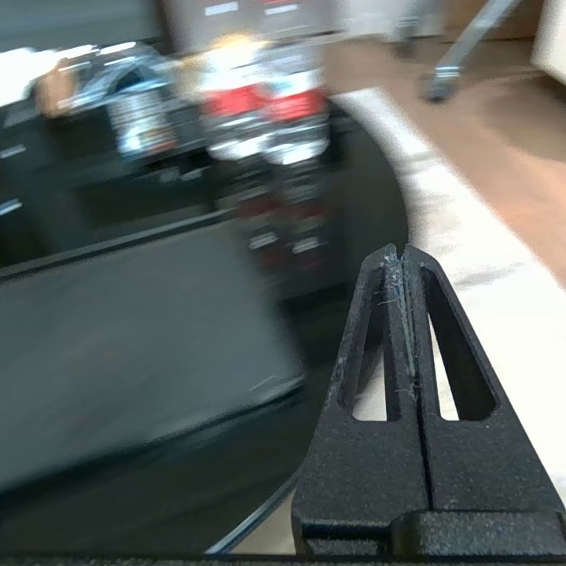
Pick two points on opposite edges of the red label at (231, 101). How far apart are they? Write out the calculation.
Physical size: about 6.6 cm
Edges: (205, 106), (260, 96)
Size in pixels = sqrt((260 - 205)^2 + (106 - 96)^2) = 56 px
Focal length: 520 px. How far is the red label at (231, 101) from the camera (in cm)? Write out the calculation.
Depth = focal length * physical size / size in pixels = 520 * 6.6 / 56 = 61.3 cm
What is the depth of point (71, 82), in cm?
80.1
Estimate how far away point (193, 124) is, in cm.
71.3
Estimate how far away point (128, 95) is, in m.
0.770
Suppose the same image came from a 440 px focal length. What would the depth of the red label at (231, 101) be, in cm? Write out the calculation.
Depth = focal length * physical size / size in pixels = 440 * 6.6 / 56 = 51.9 cm
